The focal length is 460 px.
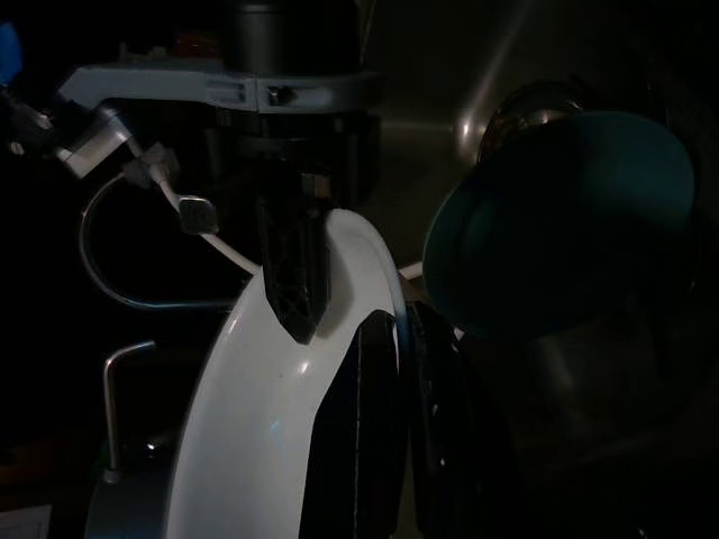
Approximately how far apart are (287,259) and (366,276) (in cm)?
3.5

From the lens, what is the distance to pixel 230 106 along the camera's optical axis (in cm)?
14.4

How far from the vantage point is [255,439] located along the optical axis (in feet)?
0.67

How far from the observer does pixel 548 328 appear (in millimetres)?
392

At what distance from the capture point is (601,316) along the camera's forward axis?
0.39 metres

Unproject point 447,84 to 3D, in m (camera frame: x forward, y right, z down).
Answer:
(0.559, 0.105, -0.223)

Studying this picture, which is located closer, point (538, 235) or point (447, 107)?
point (538, 235)

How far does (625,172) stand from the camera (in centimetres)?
30.7

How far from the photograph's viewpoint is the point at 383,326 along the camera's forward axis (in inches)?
3.77

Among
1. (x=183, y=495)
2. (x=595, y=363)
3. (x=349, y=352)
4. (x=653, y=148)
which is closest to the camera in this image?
(x=349, y=352)

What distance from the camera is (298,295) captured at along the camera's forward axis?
17.5 centimetres

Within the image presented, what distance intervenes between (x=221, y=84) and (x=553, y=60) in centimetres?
44.8

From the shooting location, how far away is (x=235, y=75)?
0.14 metres

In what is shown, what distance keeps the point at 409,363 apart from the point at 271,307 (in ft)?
0.36

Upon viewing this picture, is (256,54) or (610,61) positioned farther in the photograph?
(610,61)

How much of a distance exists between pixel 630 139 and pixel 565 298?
13.8 cm

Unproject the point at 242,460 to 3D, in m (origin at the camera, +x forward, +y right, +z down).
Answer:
(0.201, -0.053, 0.086)

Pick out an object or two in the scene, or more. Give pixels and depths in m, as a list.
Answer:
- metal bowl (528, 107): 0.468 m
